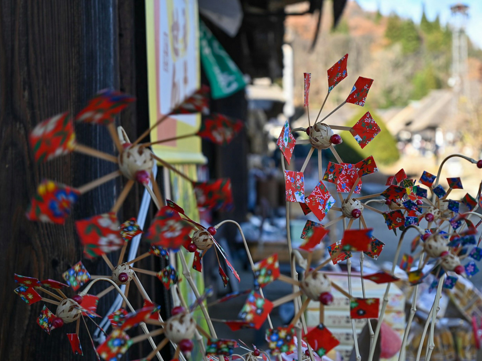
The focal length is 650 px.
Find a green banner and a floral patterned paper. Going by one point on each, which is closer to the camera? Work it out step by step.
Green banner: pixel (218, 66), depth ≈ 314.4 cm
Floral patterned paper: pixel (104, 107), depth ≈ 46.6 cm
Depths: 46.6 < 314.4
Closer to the camera: floral patterned paper
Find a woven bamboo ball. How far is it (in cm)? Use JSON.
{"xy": [136, 161], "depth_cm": 48.1}
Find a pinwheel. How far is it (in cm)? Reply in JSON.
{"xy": [126, 158], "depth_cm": 48.1}
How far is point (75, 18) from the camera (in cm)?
90.7
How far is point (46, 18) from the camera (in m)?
0.89
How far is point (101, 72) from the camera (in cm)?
93.4
